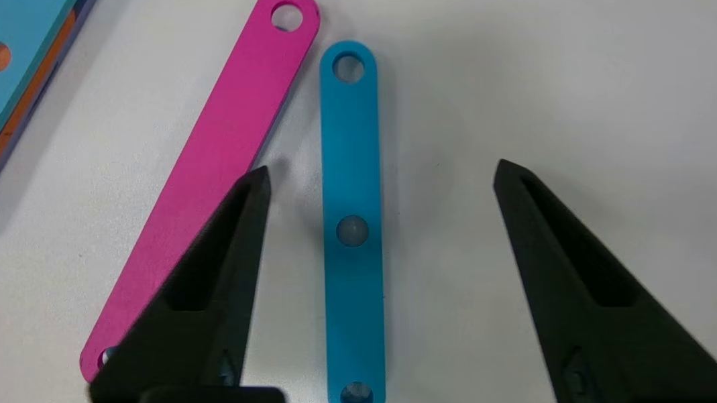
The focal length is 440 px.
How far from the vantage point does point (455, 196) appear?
0.14 meters

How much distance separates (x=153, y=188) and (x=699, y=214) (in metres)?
0.18

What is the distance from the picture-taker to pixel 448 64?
5.68 inches

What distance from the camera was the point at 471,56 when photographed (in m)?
0.14

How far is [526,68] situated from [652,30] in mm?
47

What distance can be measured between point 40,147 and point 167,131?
40mm

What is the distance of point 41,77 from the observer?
0.13 meters

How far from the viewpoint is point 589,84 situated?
0.15 m

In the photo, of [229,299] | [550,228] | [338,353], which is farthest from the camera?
[338,353]

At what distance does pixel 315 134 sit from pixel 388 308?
6.0cm

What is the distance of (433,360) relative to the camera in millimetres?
141

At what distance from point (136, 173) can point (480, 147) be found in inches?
4.38

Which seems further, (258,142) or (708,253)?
(708,253)

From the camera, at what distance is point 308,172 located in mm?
140

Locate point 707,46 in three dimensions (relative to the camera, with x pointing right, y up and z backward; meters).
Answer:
(0.120, 0.054, -0.152)

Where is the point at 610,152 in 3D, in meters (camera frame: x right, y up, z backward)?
(0.085, 0.016, -0.148)

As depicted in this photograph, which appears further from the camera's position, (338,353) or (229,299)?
(338,353)

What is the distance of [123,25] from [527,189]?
0.13 metres

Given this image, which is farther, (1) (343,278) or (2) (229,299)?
(1) (343,278)

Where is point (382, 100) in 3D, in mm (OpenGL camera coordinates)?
(8, 33, -142)

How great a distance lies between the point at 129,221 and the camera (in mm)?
136

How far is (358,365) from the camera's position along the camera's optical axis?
0.13 m

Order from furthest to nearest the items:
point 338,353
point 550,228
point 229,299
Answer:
1. point 338,353
2. point 550,228
3. point 229,299
